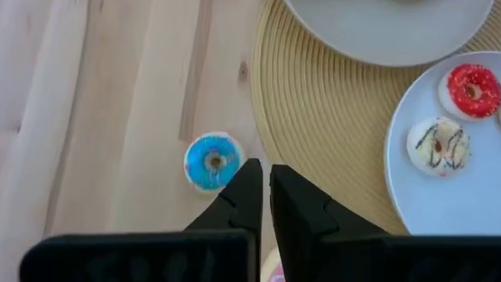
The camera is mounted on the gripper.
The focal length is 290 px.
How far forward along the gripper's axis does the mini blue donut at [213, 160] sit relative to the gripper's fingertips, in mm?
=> Around 110 mm to go.
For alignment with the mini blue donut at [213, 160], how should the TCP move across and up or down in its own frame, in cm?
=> You'd move 3.3 cm left and 5.1 cm down.
